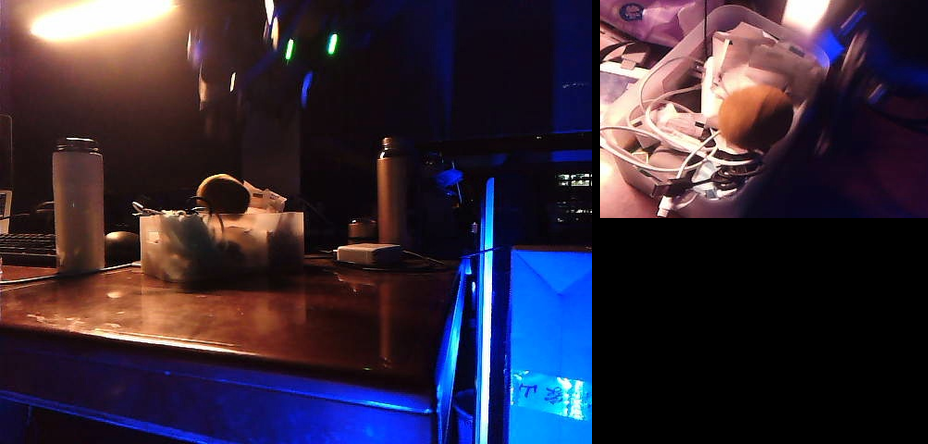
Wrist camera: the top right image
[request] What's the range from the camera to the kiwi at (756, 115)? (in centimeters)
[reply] Approximately 36.3 cm.
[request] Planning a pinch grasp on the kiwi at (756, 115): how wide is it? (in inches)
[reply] It's about 2.5 in across.
